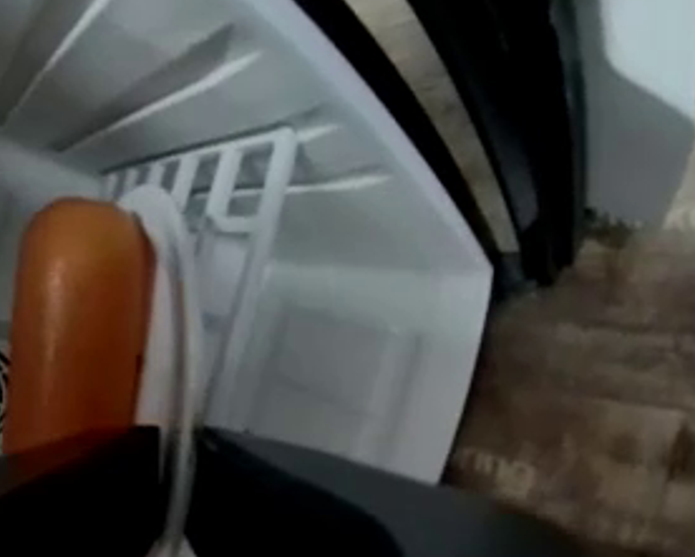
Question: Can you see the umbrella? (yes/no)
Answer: No

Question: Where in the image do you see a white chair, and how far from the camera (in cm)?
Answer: White chair not visible

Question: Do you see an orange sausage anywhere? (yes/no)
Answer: Yes

